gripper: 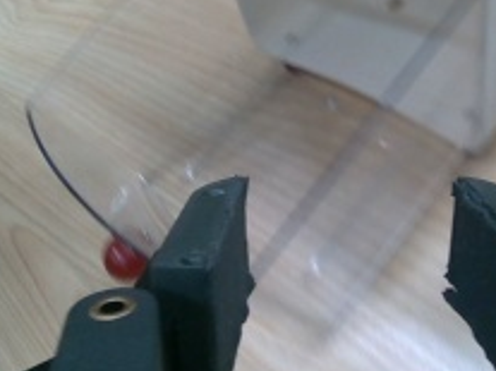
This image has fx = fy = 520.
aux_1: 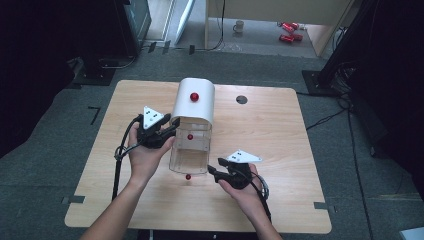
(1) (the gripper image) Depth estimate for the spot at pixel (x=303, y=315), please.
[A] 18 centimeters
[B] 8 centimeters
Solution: A
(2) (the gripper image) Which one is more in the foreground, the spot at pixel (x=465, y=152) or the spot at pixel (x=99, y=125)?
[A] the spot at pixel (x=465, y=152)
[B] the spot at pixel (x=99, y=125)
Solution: A
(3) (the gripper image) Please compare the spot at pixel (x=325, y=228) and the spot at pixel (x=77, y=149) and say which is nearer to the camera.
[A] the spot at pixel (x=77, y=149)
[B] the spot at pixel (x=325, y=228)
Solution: B
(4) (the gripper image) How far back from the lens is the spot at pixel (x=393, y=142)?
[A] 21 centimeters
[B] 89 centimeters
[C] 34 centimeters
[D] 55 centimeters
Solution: A
